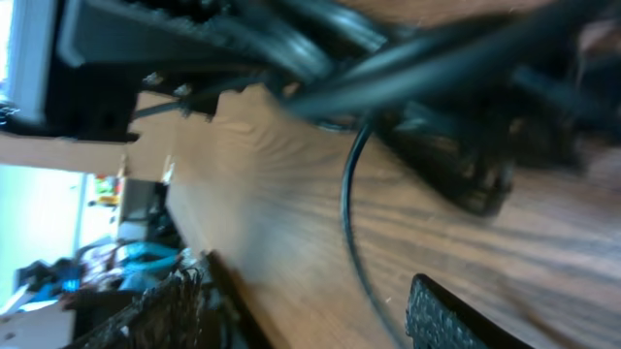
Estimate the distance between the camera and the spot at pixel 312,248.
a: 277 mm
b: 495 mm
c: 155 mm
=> a
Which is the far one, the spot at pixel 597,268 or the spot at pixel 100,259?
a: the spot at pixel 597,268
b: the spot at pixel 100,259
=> b
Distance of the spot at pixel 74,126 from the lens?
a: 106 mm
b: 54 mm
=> a
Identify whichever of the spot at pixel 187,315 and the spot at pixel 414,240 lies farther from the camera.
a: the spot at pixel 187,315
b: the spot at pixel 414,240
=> b
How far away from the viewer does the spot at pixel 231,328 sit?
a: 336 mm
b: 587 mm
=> a
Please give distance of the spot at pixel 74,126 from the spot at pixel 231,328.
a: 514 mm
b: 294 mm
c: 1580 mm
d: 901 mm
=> b
